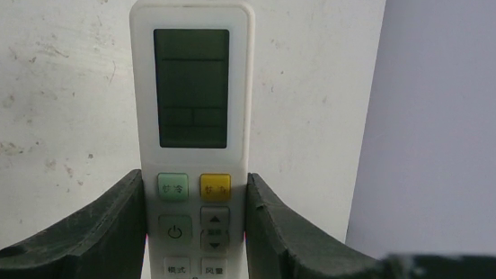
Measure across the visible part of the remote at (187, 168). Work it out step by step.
Physical span: about 3.4 cm
Opposite edges: (141, 168), (246, 168)
Apparent span = 246 - 141 = 105 px
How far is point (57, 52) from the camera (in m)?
0.279
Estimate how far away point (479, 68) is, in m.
0.682
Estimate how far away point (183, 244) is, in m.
0.139
